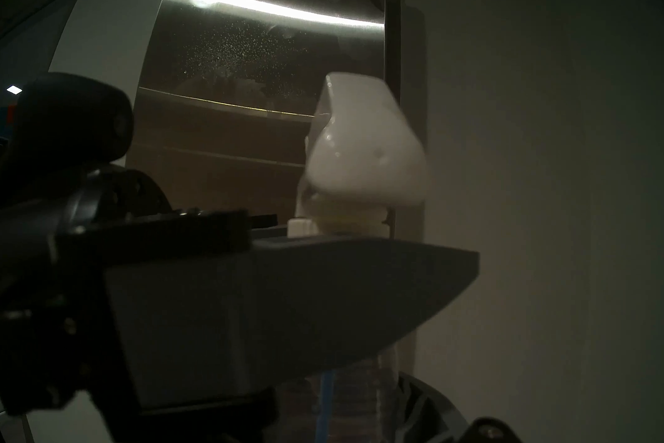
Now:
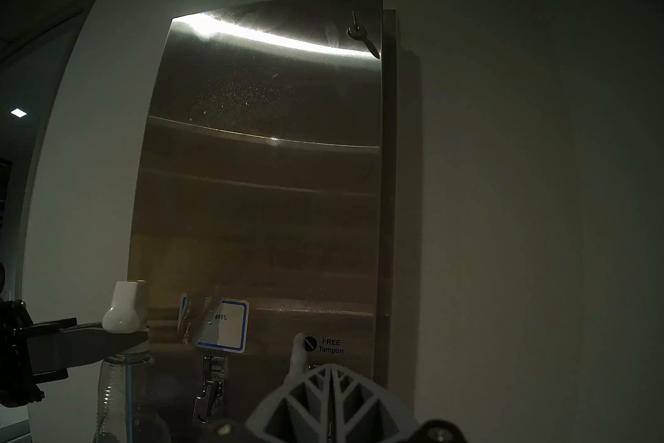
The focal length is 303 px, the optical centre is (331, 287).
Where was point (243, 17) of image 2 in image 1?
out of view
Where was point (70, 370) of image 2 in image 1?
hidden
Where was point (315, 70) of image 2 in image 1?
[313, 37]
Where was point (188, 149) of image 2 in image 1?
[179, 120]
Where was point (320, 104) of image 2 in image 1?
[318, 71]
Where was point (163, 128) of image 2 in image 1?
[153, 100]
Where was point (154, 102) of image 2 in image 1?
[145, 73]
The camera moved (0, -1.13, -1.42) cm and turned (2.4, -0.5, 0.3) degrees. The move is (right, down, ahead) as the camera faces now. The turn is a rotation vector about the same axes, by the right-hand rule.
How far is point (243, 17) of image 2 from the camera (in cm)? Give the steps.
Same point in image 1: out of view, so can't triangulate
Depth ≈ 34.8 cm
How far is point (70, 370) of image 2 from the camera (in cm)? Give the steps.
Same point in image 1: hidden, so can't triangulate
Depth ≈ 42.2 cm
